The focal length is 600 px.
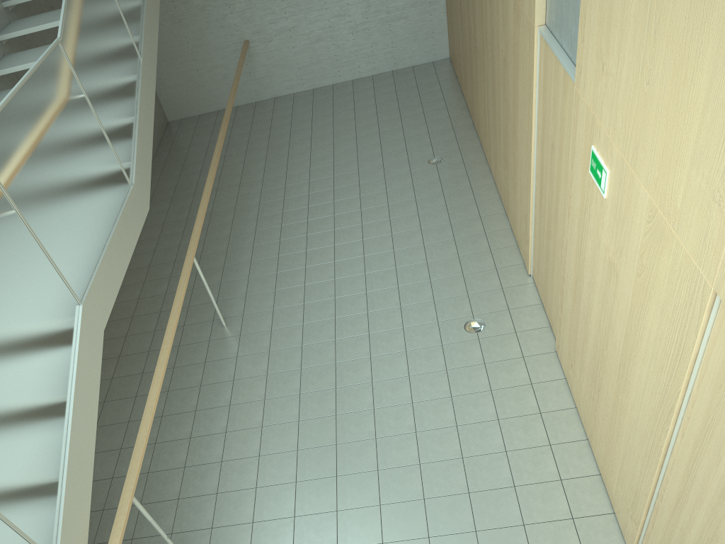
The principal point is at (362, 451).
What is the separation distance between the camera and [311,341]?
5.72m

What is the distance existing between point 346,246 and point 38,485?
4.52 m

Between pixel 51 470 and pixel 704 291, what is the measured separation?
3216mm

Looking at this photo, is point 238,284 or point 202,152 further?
point 202,152

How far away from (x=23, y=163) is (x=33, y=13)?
4.71 m

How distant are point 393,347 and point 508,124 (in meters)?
2.36

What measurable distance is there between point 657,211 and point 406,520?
96.6 inches

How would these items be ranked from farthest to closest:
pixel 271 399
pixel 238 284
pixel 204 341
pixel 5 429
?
pixel 238 284
pixel 204 341
pixel 271 399
pixel 5 429

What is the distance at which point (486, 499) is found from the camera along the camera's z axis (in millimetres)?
4251

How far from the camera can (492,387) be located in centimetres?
491

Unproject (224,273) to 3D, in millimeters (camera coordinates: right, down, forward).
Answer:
(-1555, -2003, 6759)

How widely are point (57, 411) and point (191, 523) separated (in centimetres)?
151

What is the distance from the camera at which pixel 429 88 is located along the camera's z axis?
8862mm

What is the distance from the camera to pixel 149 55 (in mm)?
5478

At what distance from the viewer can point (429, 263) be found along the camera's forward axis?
6145 mm

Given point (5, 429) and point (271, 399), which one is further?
point (271, 399)

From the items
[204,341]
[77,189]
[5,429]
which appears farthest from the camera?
[204,341]

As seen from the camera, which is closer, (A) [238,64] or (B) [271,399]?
(B) [271,399]

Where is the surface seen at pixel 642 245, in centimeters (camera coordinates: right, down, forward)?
(132, -97, 283)

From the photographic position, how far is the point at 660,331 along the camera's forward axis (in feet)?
9.08

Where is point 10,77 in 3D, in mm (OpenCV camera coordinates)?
(-3483, -3709, 5959)

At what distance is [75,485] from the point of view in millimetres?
3413

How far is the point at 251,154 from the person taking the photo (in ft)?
28.3
